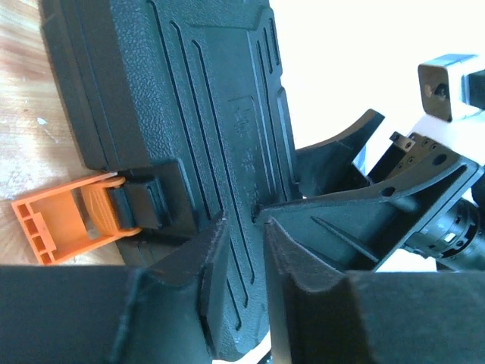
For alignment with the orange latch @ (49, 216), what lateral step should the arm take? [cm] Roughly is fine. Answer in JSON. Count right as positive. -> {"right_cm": -10}
